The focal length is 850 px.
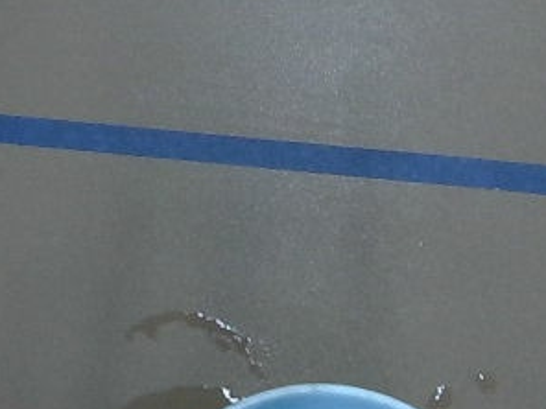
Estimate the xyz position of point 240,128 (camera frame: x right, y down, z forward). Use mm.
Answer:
(-10, -23, 262)

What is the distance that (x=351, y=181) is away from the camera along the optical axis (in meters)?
0.26

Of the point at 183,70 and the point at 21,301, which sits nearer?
the point at 21,301

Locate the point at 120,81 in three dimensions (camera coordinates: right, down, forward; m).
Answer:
(-0.048, -0.038, 0.268)

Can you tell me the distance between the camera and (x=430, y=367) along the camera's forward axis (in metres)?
0.23

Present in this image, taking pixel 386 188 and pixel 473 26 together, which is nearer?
pixel 386 188

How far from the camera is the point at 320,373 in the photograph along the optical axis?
228mm

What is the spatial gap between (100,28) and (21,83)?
0.03m

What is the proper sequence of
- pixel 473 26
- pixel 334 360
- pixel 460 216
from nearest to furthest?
pixel 334 360, pixel 460 216, pixel 473 26

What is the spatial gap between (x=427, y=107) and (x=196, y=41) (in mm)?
76

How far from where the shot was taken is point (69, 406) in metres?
0.22

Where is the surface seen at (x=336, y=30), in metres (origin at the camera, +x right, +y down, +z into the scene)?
(0.020, -0.056, 0.278)

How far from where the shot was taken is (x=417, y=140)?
261mm

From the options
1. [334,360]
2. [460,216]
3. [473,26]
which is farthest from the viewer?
[473,26]

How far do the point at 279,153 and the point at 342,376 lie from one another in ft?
0.23

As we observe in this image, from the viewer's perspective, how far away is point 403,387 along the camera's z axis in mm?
227

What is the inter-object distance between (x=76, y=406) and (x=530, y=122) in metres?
0.16

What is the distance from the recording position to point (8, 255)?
0.790 feet

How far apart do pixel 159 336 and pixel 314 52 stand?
105mm

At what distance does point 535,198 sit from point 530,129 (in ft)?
0.08

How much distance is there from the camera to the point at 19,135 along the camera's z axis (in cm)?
25.8

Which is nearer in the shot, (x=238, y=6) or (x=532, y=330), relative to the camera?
(x=532, y=330)

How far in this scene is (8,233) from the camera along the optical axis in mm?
244
